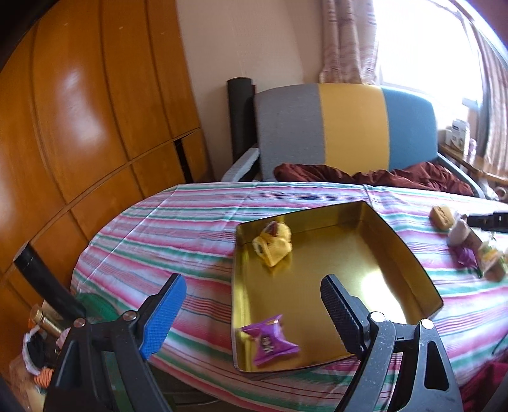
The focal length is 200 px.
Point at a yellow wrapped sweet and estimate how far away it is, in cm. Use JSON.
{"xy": [273, 246], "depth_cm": 33.1}
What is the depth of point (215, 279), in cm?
33.9
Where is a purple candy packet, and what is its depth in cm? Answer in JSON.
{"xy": [270, 341], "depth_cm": 19.4}
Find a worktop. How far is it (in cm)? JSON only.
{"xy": [178, 228], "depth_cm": 50.1}
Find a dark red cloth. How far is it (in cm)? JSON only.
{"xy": [365, 176], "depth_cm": 53.4}
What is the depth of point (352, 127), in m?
0.85
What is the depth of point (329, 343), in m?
0.20
